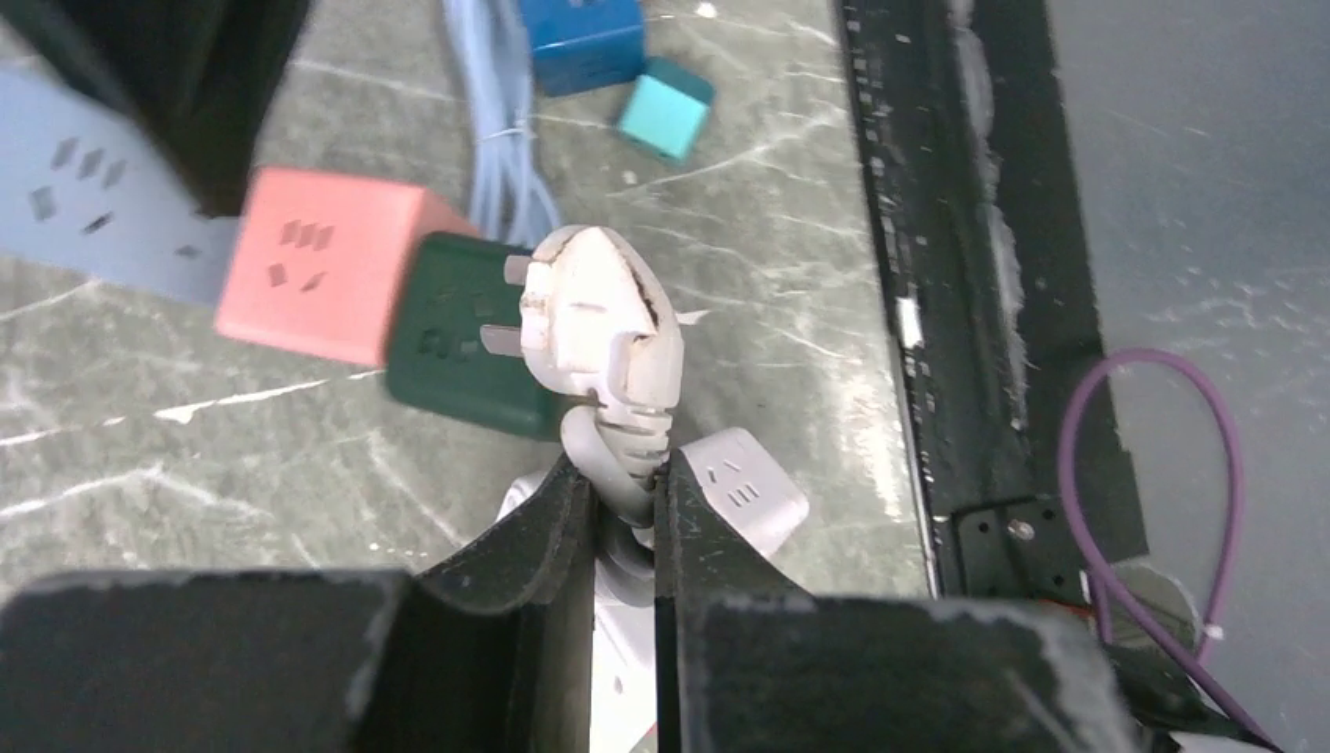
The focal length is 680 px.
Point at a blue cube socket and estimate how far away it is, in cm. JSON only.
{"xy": [584, 32], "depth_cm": 33.3}
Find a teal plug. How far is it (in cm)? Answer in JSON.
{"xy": [662, 118], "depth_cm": 36.8}
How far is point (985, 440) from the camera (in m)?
0.403
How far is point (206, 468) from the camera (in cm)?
39.5
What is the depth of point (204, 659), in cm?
3.2
